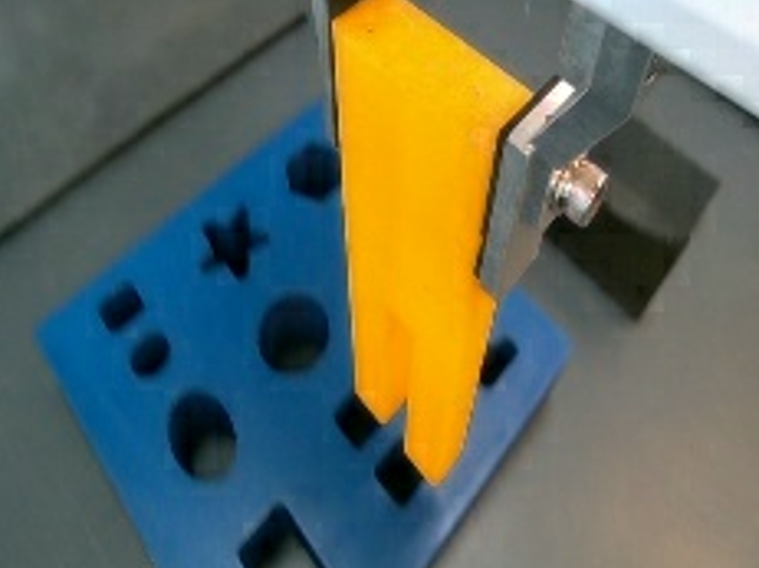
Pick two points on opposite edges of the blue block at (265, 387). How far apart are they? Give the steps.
Physical span ≈ 22.5 cm
Edge pixels: (131, 253), (436, 557)
Apparent span = sqrt((436 - 131)^2 + (557 - 253)^2) = 431 px
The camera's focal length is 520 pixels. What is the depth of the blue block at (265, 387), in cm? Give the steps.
Distance = focal length * physical span / apparent span = 520 * 22.5 / 431 = 27.1 cm
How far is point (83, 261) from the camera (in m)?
0.372
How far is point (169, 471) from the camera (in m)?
0.264
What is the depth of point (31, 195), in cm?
38.2
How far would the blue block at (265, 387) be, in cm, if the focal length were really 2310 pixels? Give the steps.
Distance = focal length * physical span / apparent span = 2310 * 22.5 / 431 = 120.6 cm
